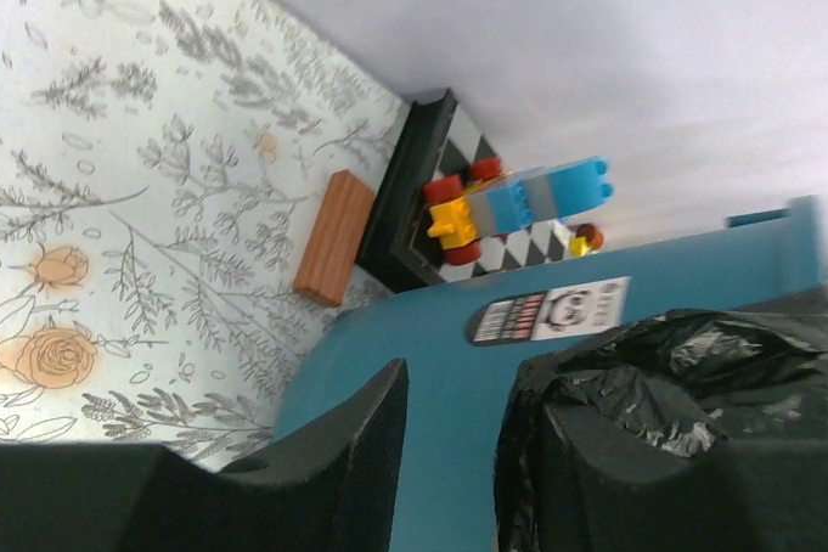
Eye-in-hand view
- The gripper needs to line up with the yellow block near [454, 227]; what side-to-side move does that take in centimetres? Number only. Count left as positive.
= +1.1
- Is the small wooden block near [328, 258] within a radius of 29 cm around the gripper fingertips?
= Yep
- How far would my fingertips travel in a straight line to get to the chessboard near [443, 142] in centimetres? Number only.
= 28.9
- Does the checkerboard near [525, 248] appear on the right-hand side relative to the gripper?
= Yep
- 50 cm forward along the gripper axis — would that still leave it short of the checkerboard near [525, 248]?
= Nope
